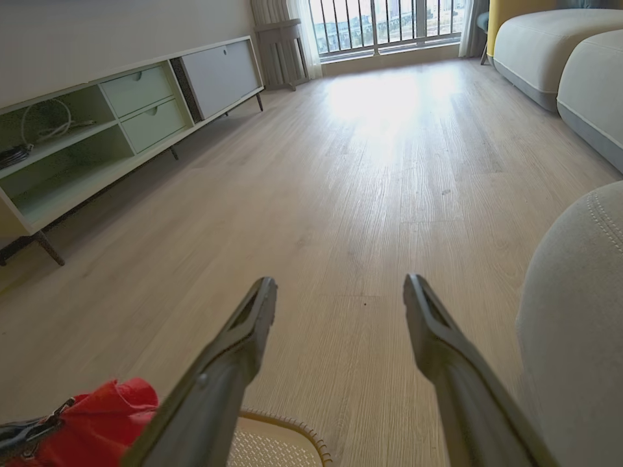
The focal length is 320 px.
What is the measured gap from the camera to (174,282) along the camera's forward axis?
0.94 m

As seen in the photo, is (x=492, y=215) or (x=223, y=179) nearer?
(x=492, y=215)

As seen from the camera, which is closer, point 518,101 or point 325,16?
point 518,101

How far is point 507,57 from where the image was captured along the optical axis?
181.2 centimetres

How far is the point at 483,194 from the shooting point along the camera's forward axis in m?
0.96

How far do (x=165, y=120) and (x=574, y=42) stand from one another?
1830 millimetres

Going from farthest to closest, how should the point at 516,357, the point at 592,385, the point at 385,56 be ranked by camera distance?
the point at 385,56 → the point at 516,357 → the point at 592,385

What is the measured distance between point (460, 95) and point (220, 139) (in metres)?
1.56

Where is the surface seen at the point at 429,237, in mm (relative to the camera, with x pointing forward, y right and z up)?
(849, 321, -12)

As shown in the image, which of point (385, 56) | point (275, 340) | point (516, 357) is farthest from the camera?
point (385, 56)

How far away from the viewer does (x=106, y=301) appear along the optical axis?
0.94 m

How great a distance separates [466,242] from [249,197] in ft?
2.78

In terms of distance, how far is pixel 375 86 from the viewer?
256.3 cm

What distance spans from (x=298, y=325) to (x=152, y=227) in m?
0.85

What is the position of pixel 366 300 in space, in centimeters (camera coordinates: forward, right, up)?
(71.7, 12.5, -15.3)

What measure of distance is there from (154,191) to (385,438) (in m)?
1.51

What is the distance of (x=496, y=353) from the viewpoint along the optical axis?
540 millimetres

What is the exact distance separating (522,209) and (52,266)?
156.1 cm

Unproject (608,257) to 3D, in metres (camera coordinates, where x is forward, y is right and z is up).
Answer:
(0.254, 0.257, -0.021)

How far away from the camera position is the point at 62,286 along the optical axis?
1058 mm

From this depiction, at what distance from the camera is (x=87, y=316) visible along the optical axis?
90.1cm

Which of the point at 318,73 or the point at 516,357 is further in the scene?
the point at 318,73

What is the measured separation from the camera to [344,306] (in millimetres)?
716
